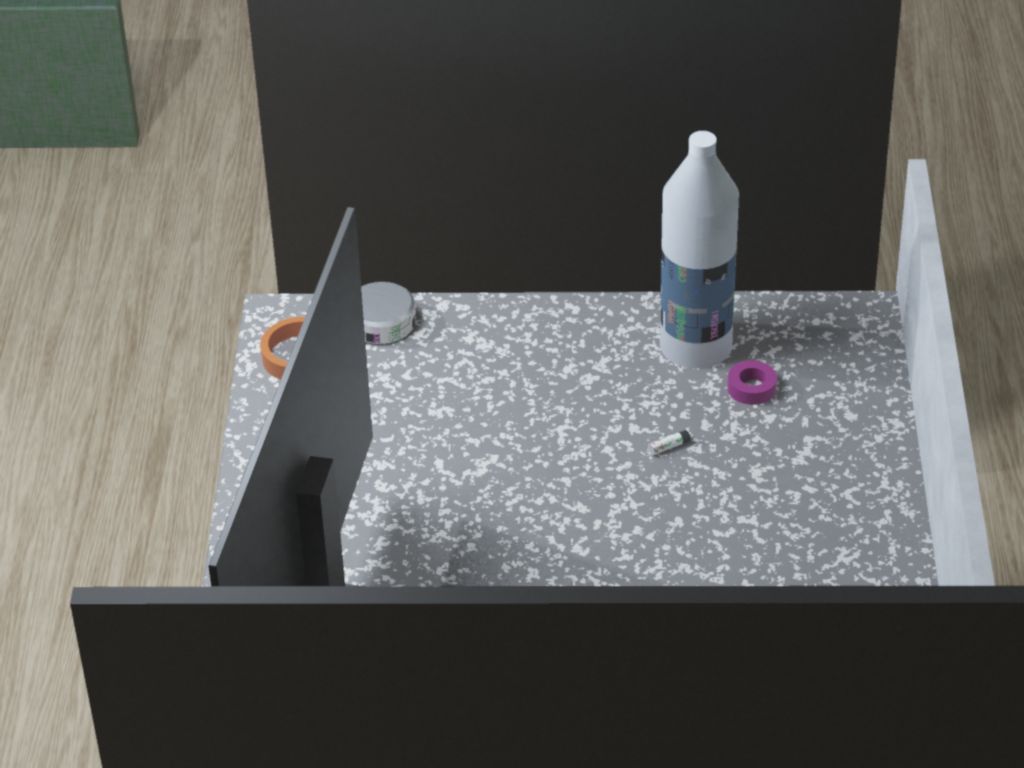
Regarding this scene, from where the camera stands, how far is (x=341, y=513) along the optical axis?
2840 mm

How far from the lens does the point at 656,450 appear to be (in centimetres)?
304.5

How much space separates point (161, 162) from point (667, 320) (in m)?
1.711

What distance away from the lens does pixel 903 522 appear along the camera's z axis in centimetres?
296.1

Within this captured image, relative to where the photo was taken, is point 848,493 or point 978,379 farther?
point 978,379

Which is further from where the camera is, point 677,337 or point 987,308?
point 987,308

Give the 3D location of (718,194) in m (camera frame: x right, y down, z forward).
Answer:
(0.237, -0.218, 3.008)

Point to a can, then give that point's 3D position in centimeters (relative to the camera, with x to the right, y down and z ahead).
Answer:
(387,312), at (-15.2, -8.7, 320.1)

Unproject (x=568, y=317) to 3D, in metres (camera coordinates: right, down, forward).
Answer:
(0.070, -0.082, 3.241)

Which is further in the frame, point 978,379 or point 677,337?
point 978,379

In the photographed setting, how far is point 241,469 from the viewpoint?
10.008 ft

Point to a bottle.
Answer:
[698,258]

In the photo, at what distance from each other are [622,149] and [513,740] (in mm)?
1375

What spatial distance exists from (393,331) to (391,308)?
1.19 inches

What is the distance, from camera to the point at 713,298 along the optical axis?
309.5cm

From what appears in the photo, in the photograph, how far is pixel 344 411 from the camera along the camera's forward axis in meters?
2.799

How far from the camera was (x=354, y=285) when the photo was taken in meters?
2.778

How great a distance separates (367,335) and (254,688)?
3.175 feet

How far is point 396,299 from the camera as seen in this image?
322.0cm
